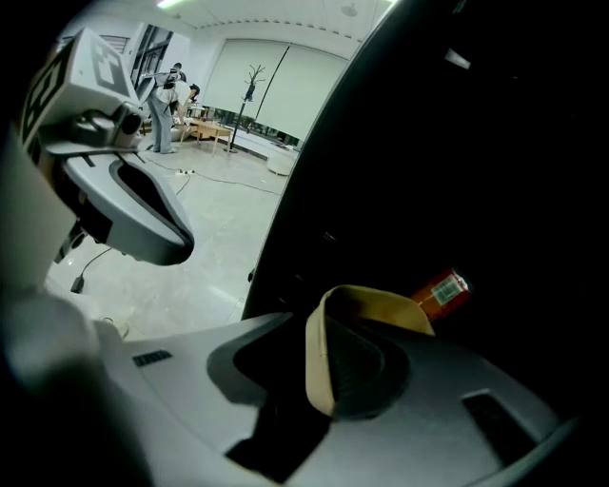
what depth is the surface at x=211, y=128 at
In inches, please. ~61.2 in
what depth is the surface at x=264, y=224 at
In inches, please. ~46.8 in
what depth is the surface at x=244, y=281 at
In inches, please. ~29.5 in
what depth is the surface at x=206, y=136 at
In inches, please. ~79.4 in
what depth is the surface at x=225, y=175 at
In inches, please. ~60.1 in
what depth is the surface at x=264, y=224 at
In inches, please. ~46.3 in
